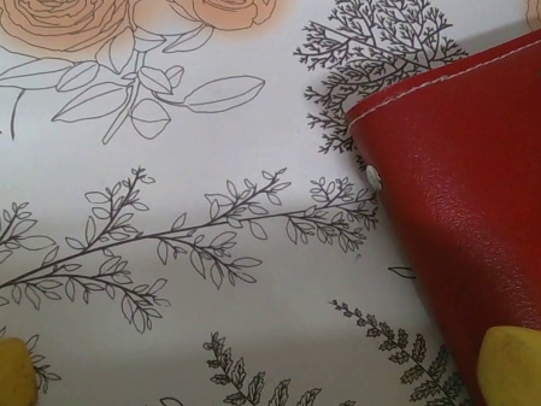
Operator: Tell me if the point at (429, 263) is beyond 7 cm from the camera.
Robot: yep
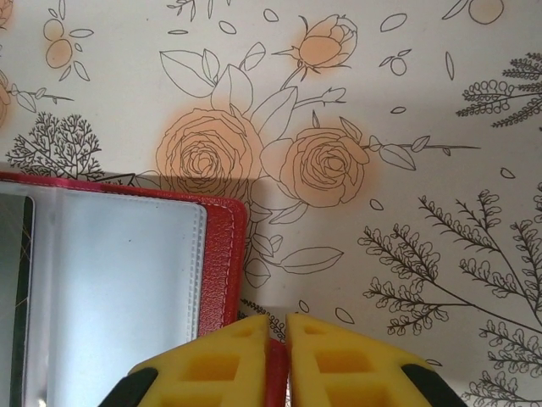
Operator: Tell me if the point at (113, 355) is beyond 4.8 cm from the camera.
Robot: yep
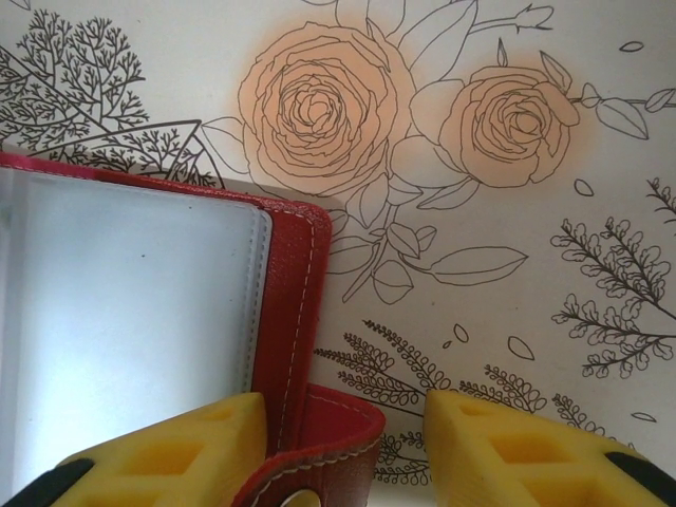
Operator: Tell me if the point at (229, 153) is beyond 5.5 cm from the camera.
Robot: yep
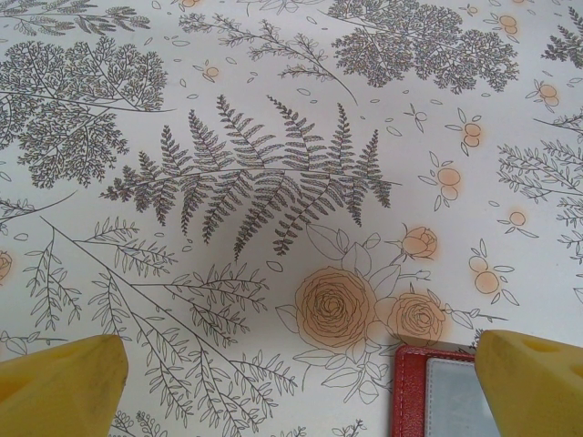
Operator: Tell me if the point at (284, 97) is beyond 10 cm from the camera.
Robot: yep
